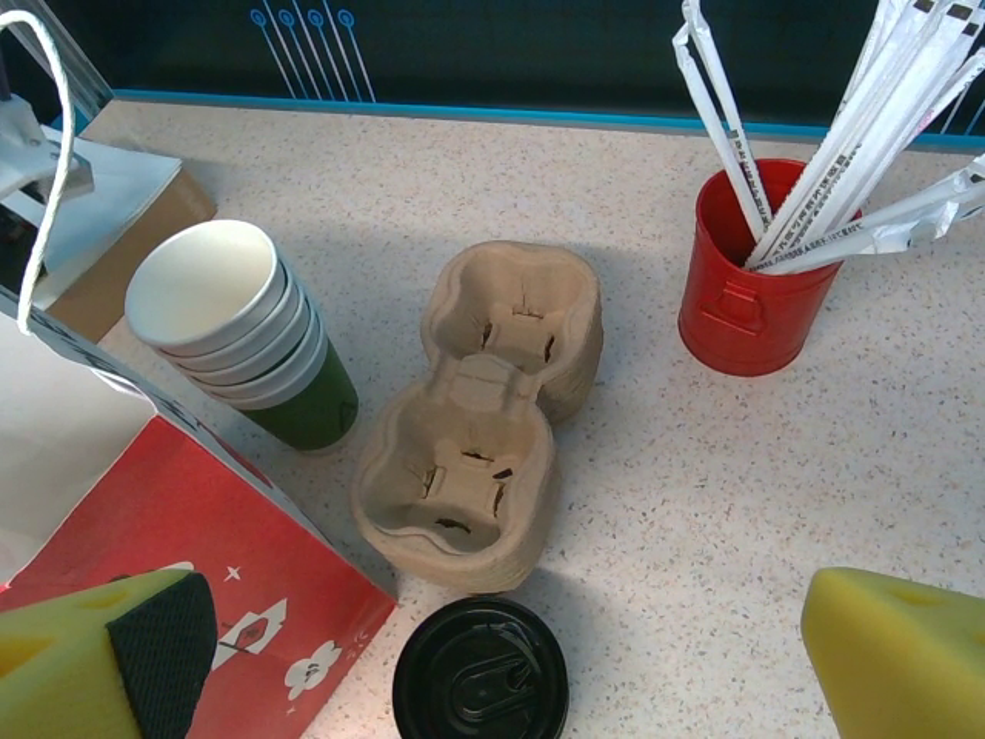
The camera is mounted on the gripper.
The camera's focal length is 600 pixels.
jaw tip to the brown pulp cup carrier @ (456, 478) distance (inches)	10.8
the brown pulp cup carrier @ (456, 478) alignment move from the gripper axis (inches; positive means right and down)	-1.0, 5.7
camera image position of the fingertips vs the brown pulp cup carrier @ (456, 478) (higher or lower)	lower
